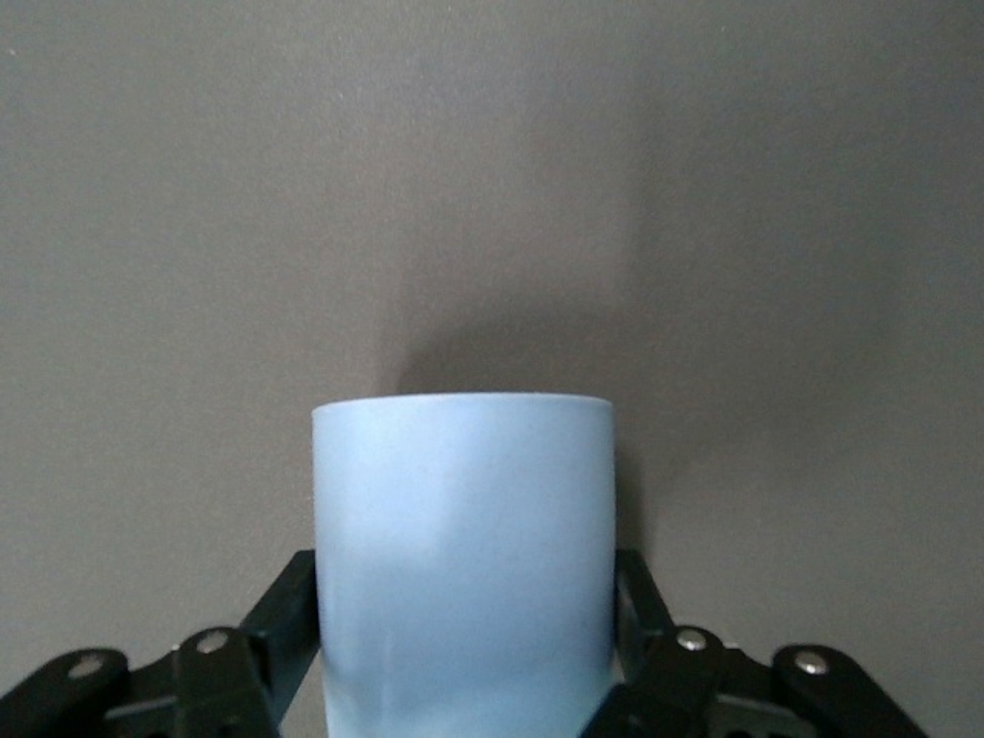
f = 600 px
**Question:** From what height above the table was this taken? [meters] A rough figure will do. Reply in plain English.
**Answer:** It's 0.19 m up.

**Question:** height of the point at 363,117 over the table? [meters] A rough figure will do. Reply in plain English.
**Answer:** It's 0.00 m up.

